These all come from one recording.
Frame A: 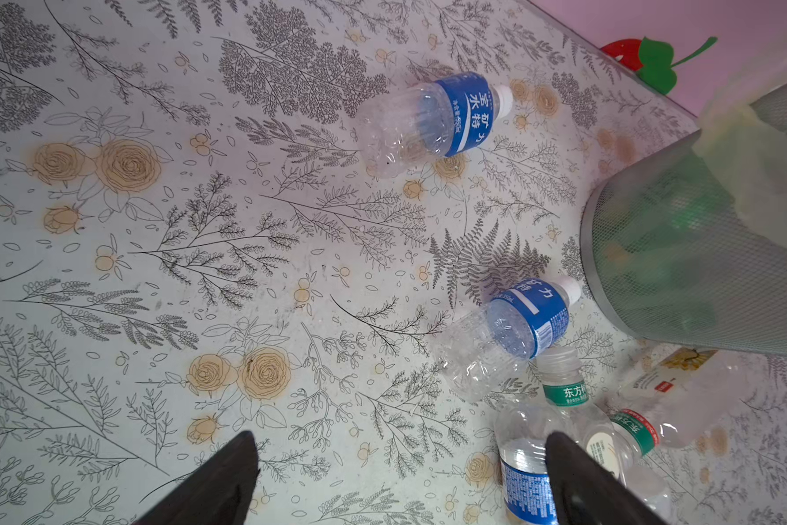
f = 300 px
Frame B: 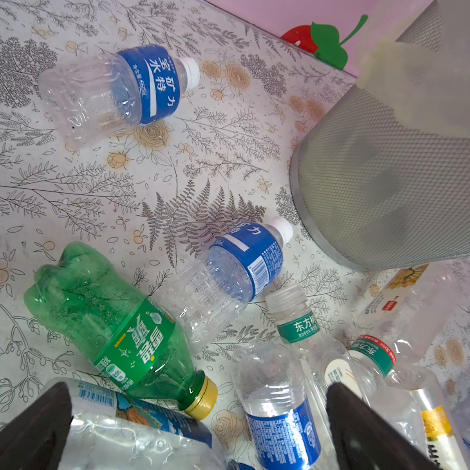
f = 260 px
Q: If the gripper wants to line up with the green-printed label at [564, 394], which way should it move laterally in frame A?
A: right
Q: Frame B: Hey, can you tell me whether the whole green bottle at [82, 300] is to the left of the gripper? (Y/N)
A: Y.
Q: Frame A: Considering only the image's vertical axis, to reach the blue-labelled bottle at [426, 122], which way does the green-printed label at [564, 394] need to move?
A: up
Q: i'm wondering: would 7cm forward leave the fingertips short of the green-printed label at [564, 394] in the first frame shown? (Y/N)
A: Y.
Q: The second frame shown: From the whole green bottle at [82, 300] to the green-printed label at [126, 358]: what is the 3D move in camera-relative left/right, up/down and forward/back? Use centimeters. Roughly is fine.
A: 3 right, then 4 down, then 0 back
